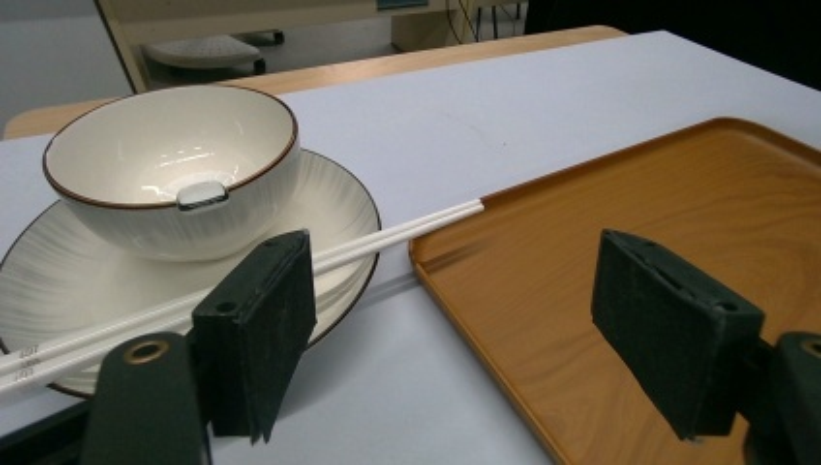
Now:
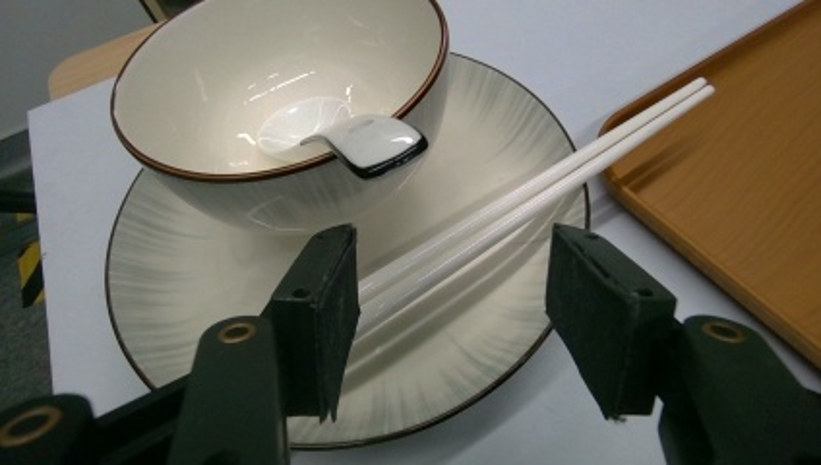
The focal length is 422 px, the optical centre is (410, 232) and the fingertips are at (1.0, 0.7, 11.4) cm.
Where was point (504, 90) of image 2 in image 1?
[352, 187]
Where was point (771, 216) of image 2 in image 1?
[516, 299]
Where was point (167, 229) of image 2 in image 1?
[64, 247]
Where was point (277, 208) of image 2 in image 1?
[162, 236]
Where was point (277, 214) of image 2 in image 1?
[161, 241]
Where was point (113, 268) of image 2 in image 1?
[7, 266]
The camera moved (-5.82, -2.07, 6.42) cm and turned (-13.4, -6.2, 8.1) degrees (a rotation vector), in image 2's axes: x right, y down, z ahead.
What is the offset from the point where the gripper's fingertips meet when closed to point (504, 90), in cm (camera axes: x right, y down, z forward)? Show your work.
Match in image 1: (352, 187)
Lens distortion: small
Without the rotation = (352, 187) rotated by (13.4, 6.2, -8.1) degrees = (383, 90)
Shift in x = 383 - 504 = -121 px
Pixels from centre = 383 - 410 = -27 px
Depth = (focal length * move right - pixels from centre * move ahead) / shift = (422 * (-5.82) - (-27) * 6.42) / (-121) = (-2456.04 - (-173.34)) / (-121) = -2282.7 / (-121) = 18.9 cm
Right of the camera = (x - centre x) * depth / focal length = (504 - 410) * 18.9 / 422 = 4.2 cm
Down from the camera = (y - centre y) * depth / focal length = (90 - 232) * 18.9 / 422 = -6.4 cm
Offset = (right, down, depth) - fingertips = (4.2, -6.4, 18.9) - (1.0, 0.7, 11.4) = (3.2, -7.1, 7.5) cm
Would the fingertips close on that exact spot? no
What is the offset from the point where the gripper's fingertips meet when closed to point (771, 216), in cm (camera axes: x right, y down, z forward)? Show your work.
Match in image 1: (516, 299)
Lens distortion: small
Without the rotation = (516, 299) rotated by (13.4, 6.2, -8.1) degrees = (567, 181)
Shift in x = 567 - 771 = -204 px
Pixels from centre = 567 - 410 = 157 px
Depth = (focal length * move right - pixels from centre * move ahead) / shift = (422 * (-5.82) - 157 * 6.42) / (-204) = (-2456.04 - 1007.94) / (-204) = -3463.98 / (-204) = 17.0 cm
Right of the camera ~ 14.7 cm
Down from the camera ~ -0.7 cm
Offset = (right, down, depth) - fingertips = (14.7, -0.7, 17.0) - (1.0, 0.7, 11.4) = (13.7, -1.4, 5.6) cm
Would the fingertips close on that exact spot? no
